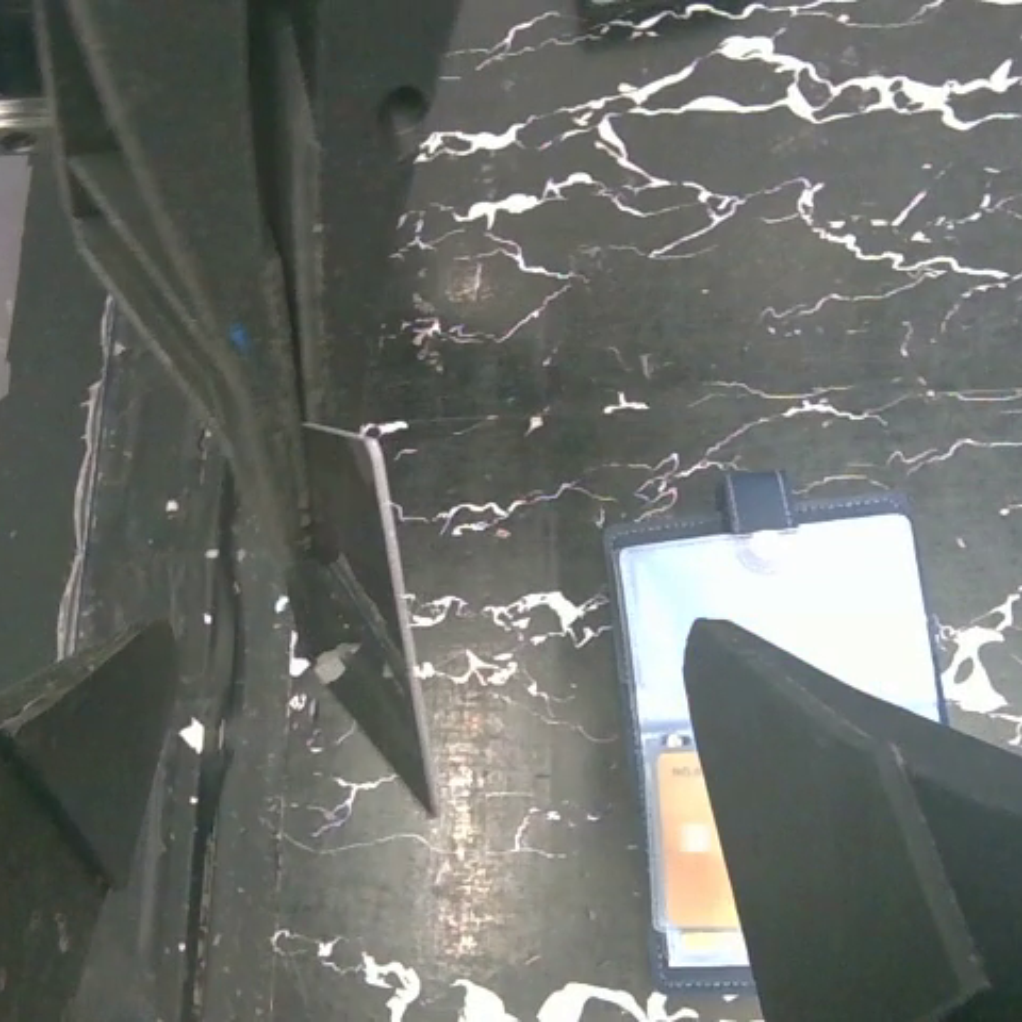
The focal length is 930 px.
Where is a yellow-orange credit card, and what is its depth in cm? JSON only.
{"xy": [693, 867], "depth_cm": 29.7}
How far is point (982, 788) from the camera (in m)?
0.076
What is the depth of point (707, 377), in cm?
34.7
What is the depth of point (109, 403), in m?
0.415
